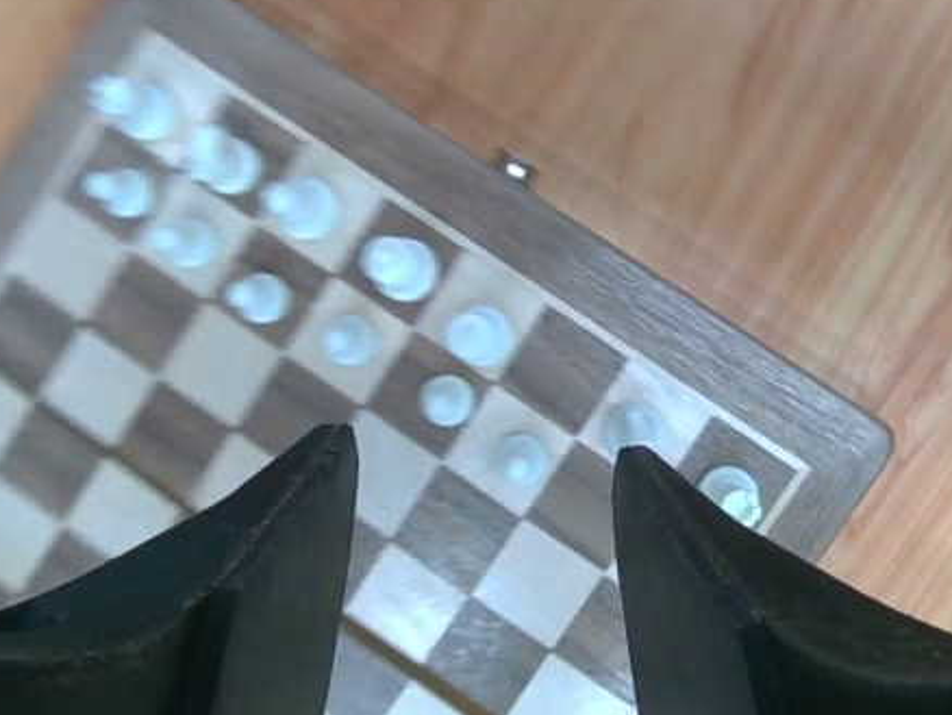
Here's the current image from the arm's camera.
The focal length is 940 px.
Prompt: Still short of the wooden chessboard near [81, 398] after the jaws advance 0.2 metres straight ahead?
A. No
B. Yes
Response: A. No

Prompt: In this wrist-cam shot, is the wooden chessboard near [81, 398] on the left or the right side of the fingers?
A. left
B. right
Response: A. left

